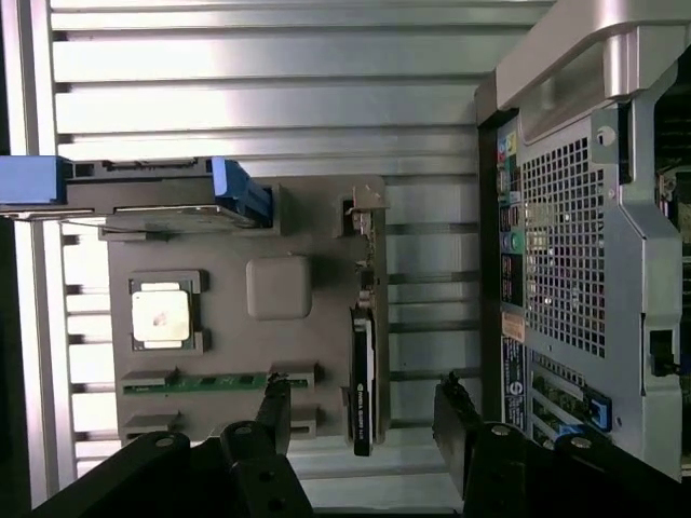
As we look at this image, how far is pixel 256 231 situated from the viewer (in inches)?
11.62

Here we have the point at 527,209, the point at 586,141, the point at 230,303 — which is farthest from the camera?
the point at 230,303

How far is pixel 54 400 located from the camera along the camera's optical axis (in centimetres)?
34.3

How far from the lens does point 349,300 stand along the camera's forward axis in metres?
0.34

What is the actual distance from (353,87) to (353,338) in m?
0.20

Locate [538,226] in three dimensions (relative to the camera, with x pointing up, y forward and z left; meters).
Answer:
(0.024, 0.269, -0.123)

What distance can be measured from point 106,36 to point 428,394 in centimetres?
38.9

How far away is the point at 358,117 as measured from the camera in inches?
13.36

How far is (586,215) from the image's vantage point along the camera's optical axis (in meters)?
0.22

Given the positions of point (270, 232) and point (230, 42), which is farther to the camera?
point (230, 42)

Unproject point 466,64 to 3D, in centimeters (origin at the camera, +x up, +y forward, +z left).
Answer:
(16.0, 33.8, -9.8)

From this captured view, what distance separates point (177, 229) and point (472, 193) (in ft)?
0.74

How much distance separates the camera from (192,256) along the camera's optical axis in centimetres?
33.2

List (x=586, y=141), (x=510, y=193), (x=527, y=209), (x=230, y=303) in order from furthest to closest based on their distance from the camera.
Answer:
(x=230, y=303), (x=510, y=193), (x=527, y=209), (x=586, y=141)

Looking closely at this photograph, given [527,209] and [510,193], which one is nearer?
[527,209]

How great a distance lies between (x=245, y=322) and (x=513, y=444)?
267 millimetres

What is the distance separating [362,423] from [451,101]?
0.25 metres

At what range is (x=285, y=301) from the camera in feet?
0.64

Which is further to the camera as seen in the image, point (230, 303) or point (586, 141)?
point (230, 303)

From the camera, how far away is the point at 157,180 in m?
0.18

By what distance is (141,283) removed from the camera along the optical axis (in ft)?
1.05

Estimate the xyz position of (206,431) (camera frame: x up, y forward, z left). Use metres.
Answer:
(-0.133, 0.337, 0.110)

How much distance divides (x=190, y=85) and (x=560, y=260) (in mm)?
300
